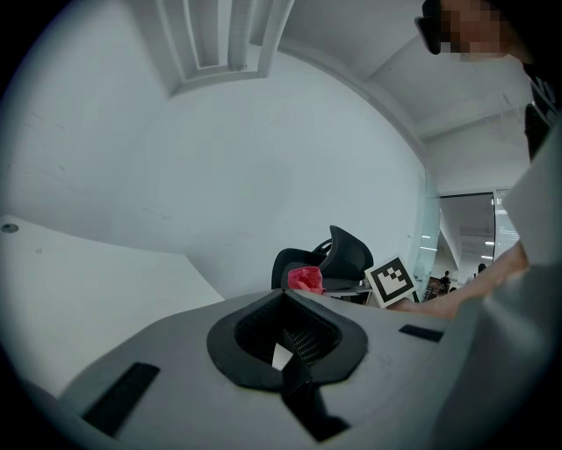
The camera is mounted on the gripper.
> Okay, the spot at (202, 218) versus the spot at (368, 180): which one's closer to the camera?
the spot at (202, 218)
> Which one is deeper in the image, the spot at (220, 166) or the spot at (381, 246)?
the spot at (381, 246)
> What's the range from the camera to the spot at (248, 204)?
~65.3cm
> In three-dimensional space, how far apart are the spot at (203, 268) and the spot at (248, 204)?
~39.7cm
> Estimate how far from the lens the spot at (382, 174) is.
~93.7cm
> Depth of the spot at (203, 268) from the viewer?
~58.9cm
